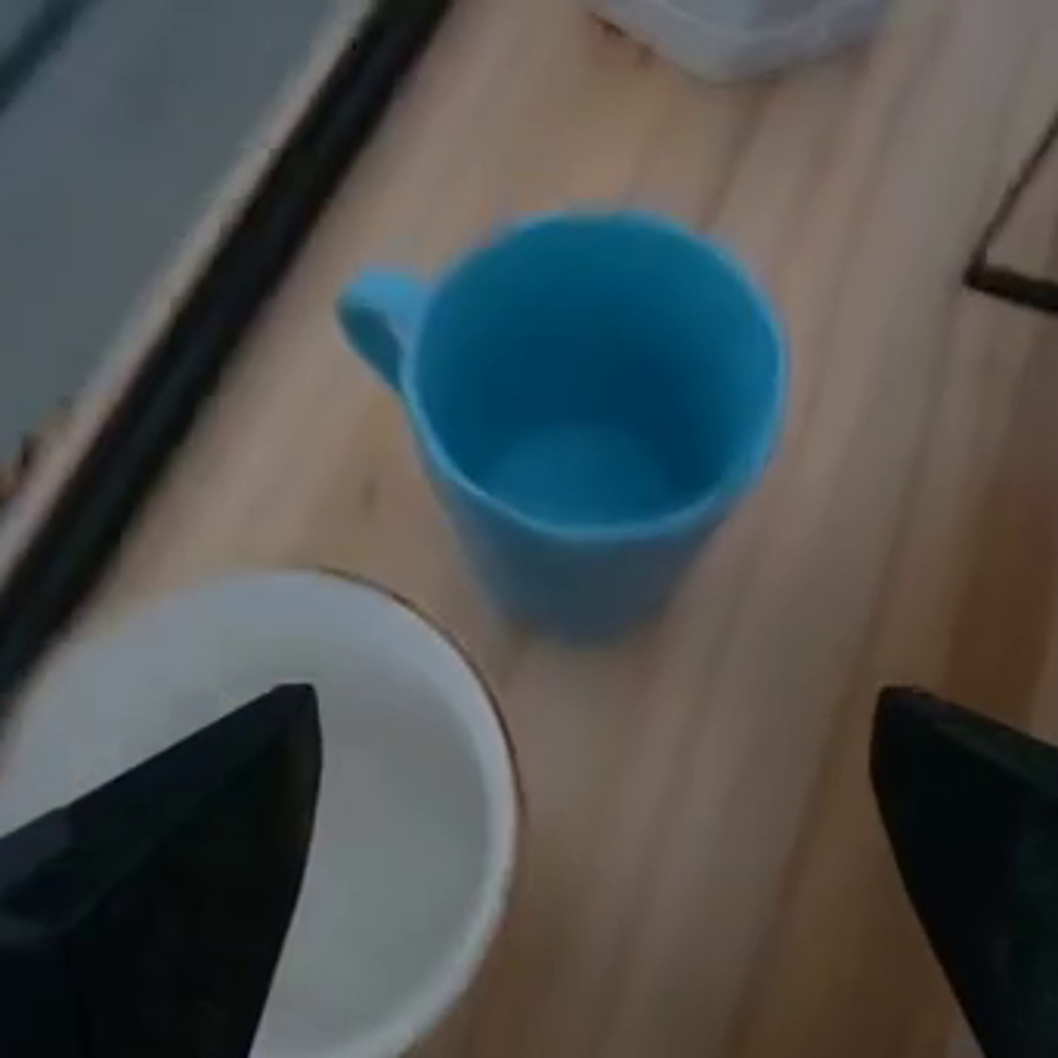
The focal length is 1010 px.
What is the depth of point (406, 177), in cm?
36.1
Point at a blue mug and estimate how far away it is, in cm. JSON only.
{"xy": [583, 360], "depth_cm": 28.0}
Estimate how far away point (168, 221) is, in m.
1.424
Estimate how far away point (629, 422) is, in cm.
30.5
